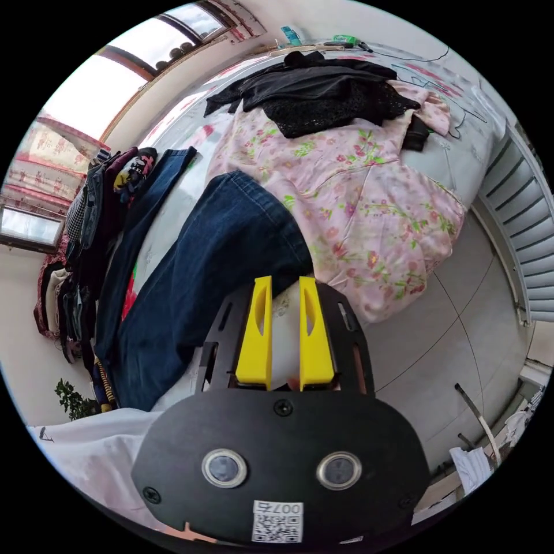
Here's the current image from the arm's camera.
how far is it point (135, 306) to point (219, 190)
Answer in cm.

Approximately 33.3 cm

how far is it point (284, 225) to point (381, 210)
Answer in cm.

Approximately 11.6 cm

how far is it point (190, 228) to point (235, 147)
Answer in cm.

Approximately 18.1 cm

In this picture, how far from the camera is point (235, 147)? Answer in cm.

Approximately 23.8 cm

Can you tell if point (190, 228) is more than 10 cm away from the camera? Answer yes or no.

Yes

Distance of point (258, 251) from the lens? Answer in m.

Approximately 0.177 m

